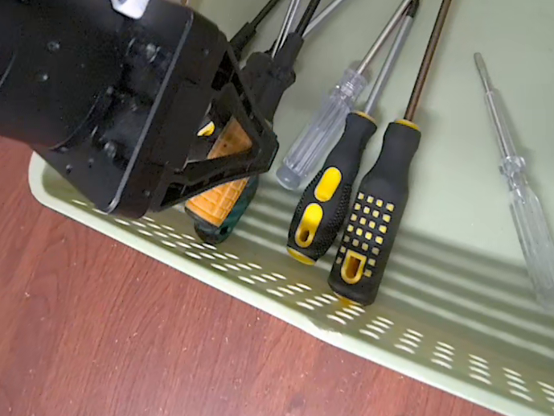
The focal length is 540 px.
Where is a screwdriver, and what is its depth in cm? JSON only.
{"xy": [532, 229], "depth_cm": 27.0}
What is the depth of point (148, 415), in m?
0.32
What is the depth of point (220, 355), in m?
0.32
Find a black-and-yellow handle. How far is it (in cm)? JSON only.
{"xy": [318, 220], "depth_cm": 29.2}
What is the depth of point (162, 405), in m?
0.32
